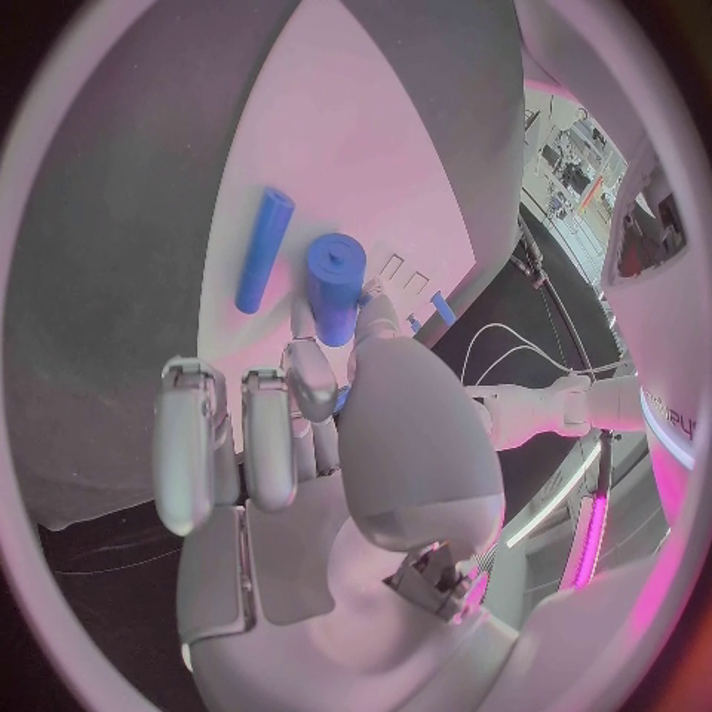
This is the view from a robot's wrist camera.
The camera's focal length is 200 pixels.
the surface at (436,303) camera distance:
10.7 inches
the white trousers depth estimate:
white trousers not visible
